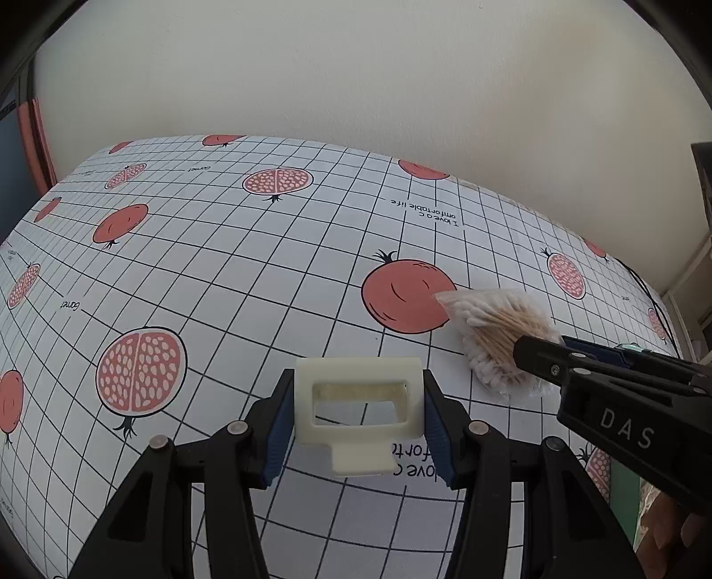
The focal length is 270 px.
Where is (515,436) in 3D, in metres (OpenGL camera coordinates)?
(0.095, -0.077, -0.128)

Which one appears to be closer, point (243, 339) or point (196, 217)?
point (243, 339)

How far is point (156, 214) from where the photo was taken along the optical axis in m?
0.203

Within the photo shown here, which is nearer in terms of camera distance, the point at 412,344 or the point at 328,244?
the point at 412,344

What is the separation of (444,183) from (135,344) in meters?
0.339

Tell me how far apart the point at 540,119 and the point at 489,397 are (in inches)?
14.67

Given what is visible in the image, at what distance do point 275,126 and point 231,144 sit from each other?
3.59 inches

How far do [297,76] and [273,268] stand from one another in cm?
32.8

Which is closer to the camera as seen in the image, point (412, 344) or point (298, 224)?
point (412, 344)

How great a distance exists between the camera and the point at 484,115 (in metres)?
0.272

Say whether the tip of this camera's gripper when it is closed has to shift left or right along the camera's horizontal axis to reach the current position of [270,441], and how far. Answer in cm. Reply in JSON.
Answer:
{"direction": "left", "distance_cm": 2.4}

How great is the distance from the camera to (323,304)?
6.56 inches

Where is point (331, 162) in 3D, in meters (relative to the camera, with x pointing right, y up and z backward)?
(-0.027, 0.167, -0.285)

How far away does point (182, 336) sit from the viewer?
139mm

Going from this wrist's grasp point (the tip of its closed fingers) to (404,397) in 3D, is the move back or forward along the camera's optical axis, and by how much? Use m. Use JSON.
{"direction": "back", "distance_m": 0.028}

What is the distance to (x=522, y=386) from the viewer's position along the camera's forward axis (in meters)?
0.135

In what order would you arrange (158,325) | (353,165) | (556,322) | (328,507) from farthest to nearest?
(353,165)
(556,322)
(158,325)
(328,507)

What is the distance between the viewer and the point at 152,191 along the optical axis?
226mm

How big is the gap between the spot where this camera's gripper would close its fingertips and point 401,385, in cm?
3.3

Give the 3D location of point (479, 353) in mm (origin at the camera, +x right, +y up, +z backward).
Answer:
(72, -27, -145)

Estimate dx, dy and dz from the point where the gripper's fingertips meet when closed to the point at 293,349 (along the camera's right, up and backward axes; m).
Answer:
(-0.033, 0.011, -0.016)

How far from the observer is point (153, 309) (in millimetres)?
146

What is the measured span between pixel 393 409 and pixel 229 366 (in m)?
0.090

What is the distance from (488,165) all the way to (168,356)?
431 mm

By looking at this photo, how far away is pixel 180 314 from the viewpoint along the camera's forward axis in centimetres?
14.7

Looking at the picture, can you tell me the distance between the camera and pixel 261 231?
0.657 ft

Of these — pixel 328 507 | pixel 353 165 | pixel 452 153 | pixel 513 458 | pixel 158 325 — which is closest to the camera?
pixel 513 458
